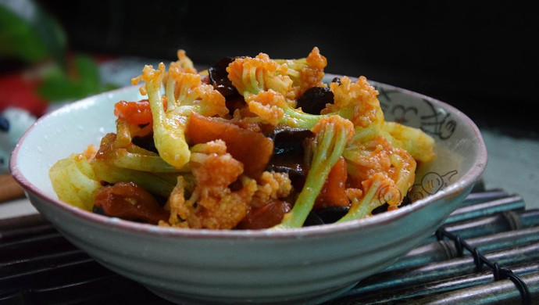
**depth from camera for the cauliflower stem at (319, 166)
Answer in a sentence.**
The z-distance from the camera to the cauliflower stem at (319, 166) is 31.0 centimeters.

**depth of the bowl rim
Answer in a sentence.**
Seen from the camera, the bowl rim lies at a depth of 26.9 centimeters.

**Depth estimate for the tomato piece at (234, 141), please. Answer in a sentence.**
The z-distance from the camera to the tomato piece at (234, 141) is 30.7 centimeters.

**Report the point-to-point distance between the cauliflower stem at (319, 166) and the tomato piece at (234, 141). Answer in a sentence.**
In the real scene, the cauliflower stem at (319, 166) and the tomato piece at (234, 141) are separated by 3.4 centimeters, point to point.

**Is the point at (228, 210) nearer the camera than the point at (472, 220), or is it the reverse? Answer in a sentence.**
Depth-wise, of the point at (228, 210) and the point at (472, 220), the nearer is the point at (228, 210).

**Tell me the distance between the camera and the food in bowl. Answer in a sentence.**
The distance from the camera to the food in bowl is 30.4 centimeters.

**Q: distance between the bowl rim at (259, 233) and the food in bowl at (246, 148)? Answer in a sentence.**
The straight-line distance between the bowl rim at (259, 233) and the food in bowl at (246, 148) is 4.5 centimeters.

